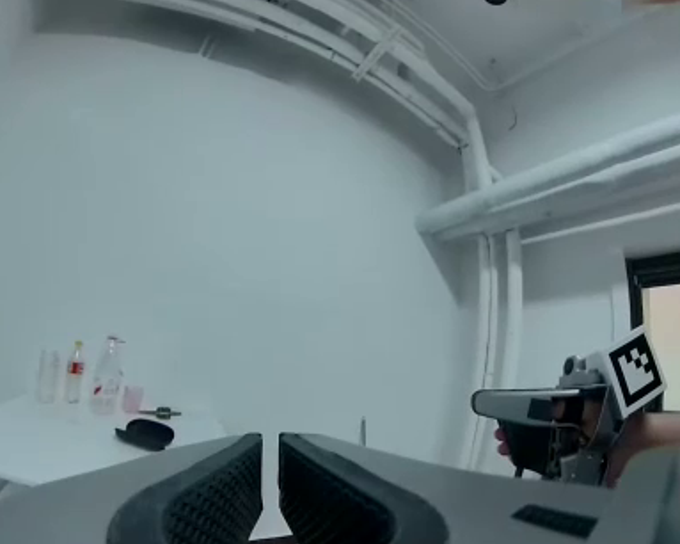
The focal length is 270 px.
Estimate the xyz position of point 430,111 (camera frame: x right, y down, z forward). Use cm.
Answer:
(69.8, -116.6, 188.1)

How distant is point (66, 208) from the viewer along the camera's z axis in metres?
0.744

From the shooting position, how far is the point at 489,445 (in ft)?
4.797

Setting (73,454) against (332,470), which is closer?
(332,470)

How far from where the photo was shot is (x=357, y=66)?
1551mm

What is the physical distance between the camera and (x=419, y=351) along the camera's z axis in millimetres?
1787

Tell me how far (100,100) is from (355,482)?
1713mm

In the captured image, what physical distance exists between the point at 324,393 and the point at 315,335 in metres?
0.312

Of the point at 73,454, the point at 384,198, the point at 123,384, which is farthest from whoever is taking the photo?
the point at 384,198

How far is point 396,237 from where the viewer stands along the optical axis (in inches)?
73.04

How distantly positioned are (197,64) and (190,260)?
1244 mm

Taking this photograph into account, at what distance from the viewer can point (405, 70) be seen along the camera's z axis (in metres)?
1.728

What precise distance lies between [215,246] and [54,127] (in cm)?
102.4

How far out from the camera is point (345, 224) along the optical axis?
160.0cm

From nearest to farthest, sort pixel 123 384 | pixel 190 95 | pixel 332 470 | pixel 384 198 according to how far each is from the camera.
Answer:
pixel 332 470 → pixel 123 384 → pixel 190 95 → pixel 384 198

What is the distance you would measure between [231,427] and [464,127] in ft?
8.310

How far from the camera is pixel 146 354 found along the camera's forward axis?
0.843 m

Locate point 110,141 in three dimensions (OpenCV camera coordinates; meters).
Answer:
(-1.011, -0.658, 0.905)

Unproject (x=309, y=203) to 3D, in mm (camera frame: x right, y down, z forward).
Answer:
(-158, -382, 1482)

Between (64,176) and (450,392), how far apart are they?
2.698 metres

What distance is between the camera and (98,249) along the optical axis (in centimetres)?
80.5

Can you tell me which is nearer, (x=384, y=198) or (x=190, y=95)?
(x=190, y=95)

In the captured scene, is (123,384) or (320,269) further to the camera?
(320,269)
